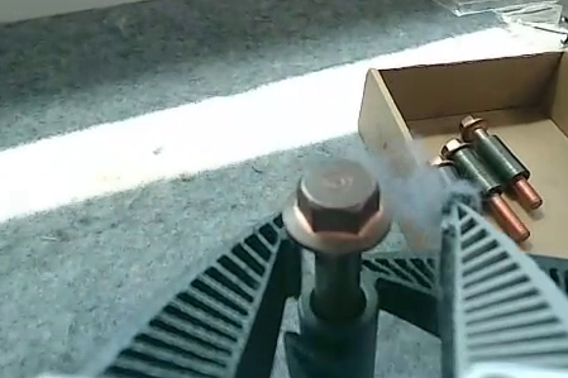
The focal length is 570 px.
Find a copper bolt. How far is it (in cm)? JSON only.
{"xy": [505, 215], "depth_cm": 32.9}
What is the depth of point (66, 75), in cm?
39.5
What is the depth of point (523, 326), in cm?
8.7
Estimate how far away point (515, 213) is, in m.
0.331
